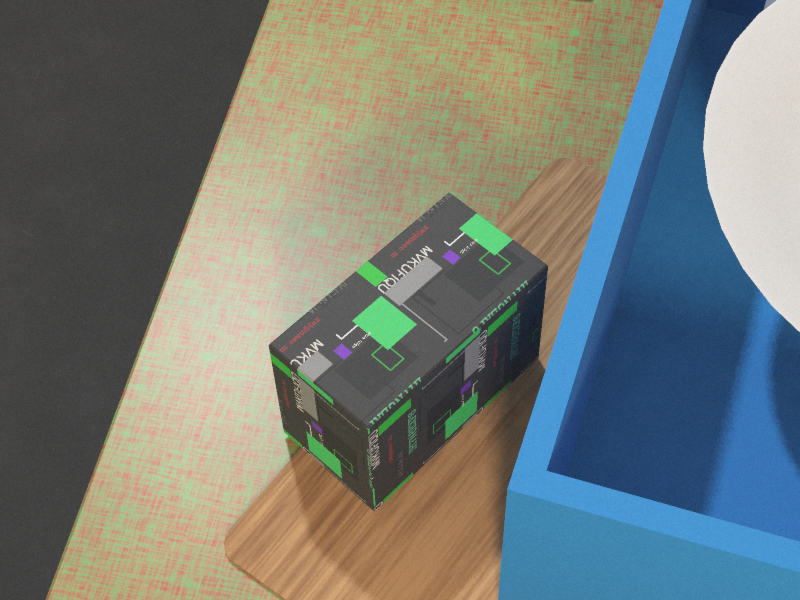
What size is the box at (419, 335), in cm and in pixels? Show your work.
Actual span ≈ 14.0 cm
Edge pixels: (301, 447), (517, 244)
Apparent span = √((517 - 301)² + (447 - 244)²) = 296 px
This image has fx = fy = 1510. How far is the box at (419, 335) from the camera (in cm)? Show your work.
Distance from the camera = focal length × actual span / apparent span = 1510 × 14.0 / 296 = 71.4 cm
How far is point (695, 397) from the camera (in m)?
0.723
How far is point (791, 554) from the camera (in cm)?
55.1
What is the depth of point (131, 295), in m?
1.580
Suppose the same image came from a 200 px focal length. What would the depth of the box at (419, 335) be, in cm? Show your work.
Distance from the camera = focal length × actual span / apparent span = 200 × 14.0 / 296 = 9.5 cm
